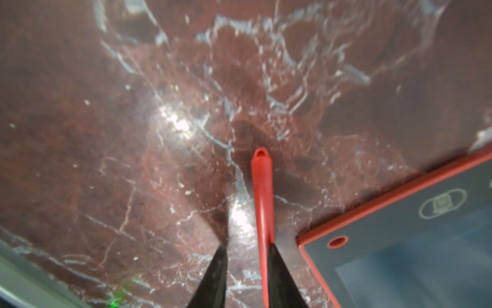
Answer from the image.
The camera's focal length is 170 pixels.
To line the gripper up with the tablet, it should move 8.9 cm to the right and 0.3 cm down.
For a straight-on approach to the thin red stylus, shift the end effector 0.7 cm to the right and 5.1 cm up.
